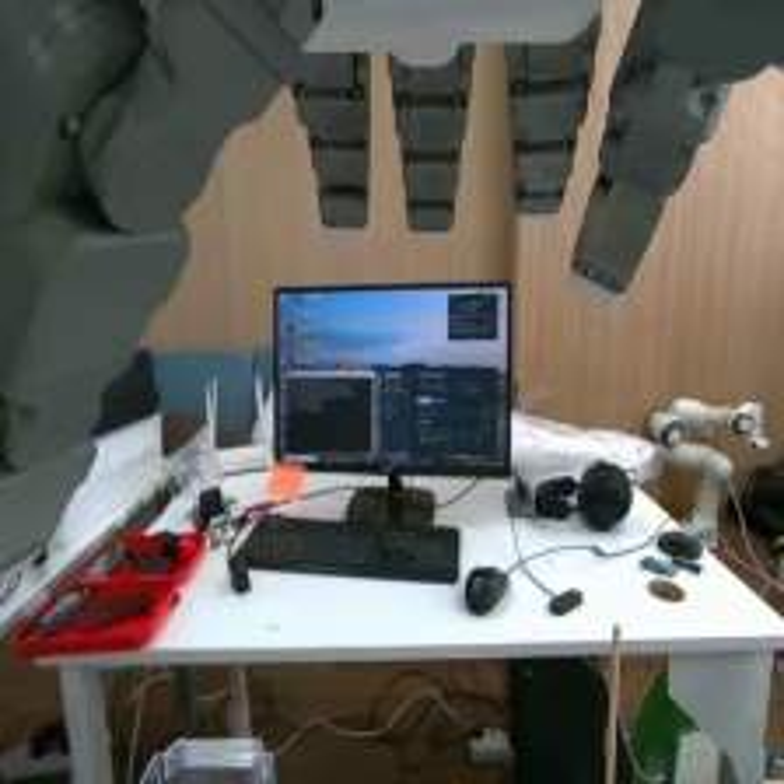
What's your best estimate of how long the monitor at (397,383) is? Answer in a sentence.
The longest measurement of the monitor at (397,383) is around 0.527 m.
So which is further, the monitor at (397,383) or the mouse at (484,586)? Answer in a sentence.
Ranking the monitor at (397,383) and the mouse at (484,586) by depth, the farther comes out as the monitor.
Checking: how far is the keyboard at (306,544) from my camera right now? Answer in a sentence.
From the viewpoint of this photo, the keyboard at (306,544) is 0.975 m away.
